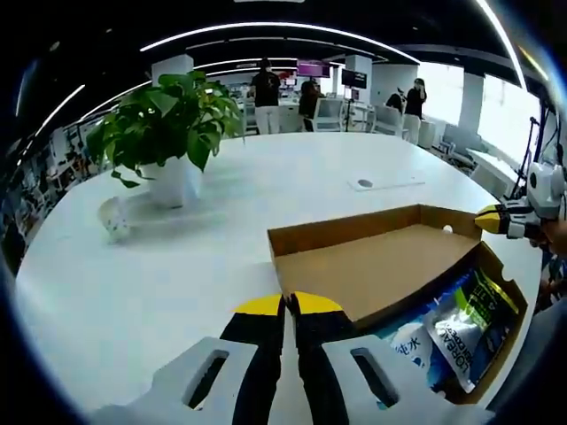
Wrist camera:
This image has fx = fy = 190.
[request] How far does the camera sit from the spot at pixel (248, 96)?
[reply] 2.446 m
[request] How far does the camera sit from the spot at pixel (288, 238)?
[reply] 0.253 m
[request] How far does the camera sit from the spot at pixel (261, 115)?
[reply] 2.457 m
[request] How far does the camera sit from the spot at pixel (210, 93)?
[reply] 0.342 m
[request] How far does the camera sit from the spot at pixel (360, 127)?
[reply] 3.987 m
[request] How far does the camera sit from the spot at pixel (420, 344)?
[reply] 0.124 m
